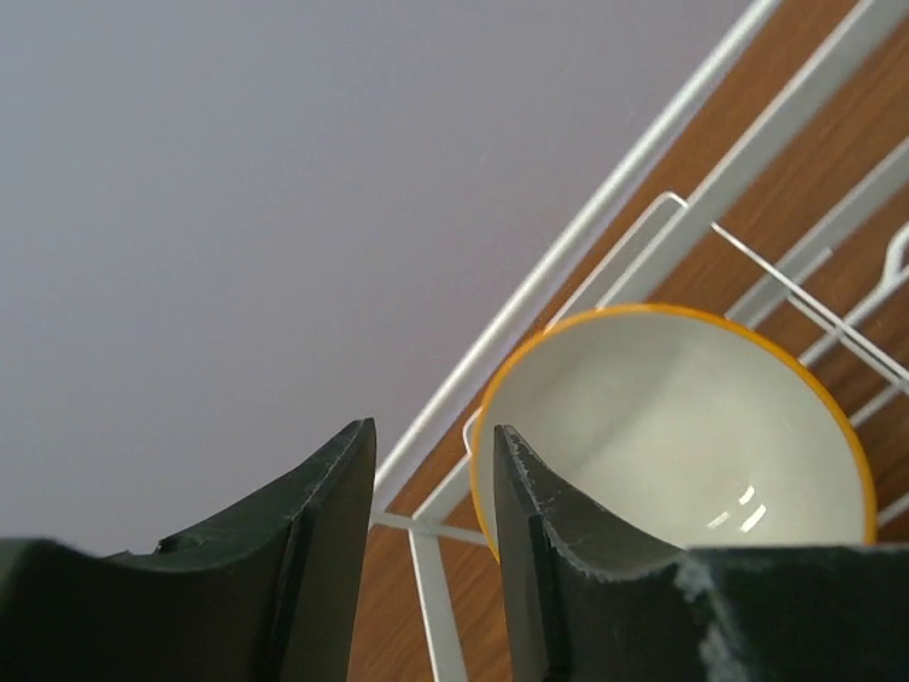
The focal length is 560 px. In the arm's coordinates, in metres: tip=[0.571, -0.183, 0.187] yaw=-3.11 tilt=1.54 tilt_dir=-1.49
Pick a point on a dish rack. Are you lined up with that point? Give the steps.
Dish rack: at (671, 228)
Where the gripper would land, going straight down: (631, 505)
Offset right in the picture ≈ 0.056 m
Offset up in the picture ≈ 0.069 m
Picture right, in the arm's axes = (cos(yaw), sin(yaw)) = (cos(-3.11), sin(-3.11)) = (-1.000, -0.032)
Picture up, in the arm's axes = (-sin(yaw), cos(yaw)) = (0.032, -1.000)
Move = offset right · picture right + offset up · picture up = 0.056 · (-1.000, -0.032) + 0.069 · (0.032, -1.000) = (-0.054, -0.071) m
Target = tip + move = (0.571, -0.183) + (-0.054, -0.071) = (0.517, -0.254) m
Distance to move = √((-0.054)² + (-0.071)²) = 0.089 m
Lined up (within 0.02 m)? 0.089 ≥ 0.02, so no
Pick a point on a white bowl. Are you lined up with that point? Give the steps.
White bowl: at (668, 411)
Where the gripper would land, going straight down: (631, 505)
Offset right in the picture ≈ 0.028 m
Offset up in the picture ≈ 0.020 m
Picture right, in the arm's axes = (cos(yaw), sin(yaw)) = (cos(-3.11), sin(-3.11)) = (-1.000, -0.032)
Picture up, in the arm's axes = (-sin(yaw), cos(yaw)) = (0.032, -1.000)
Move = offset right · picture right + offset up · picture up = 0.028 · (-1.000, -0.032) + 0.020 · (0.032, -1.000) = (-0.027, -0.021) m
Target = tip + move = (0.571, -0.183) + (-0.027, -0.021) = (0.544, -0.204) m
Distance to move = √((-0.027)² + (-0.021)²) = 0.034 m
Lined up (within 0.02 m)? 0.034 ≥ 0.02, so no
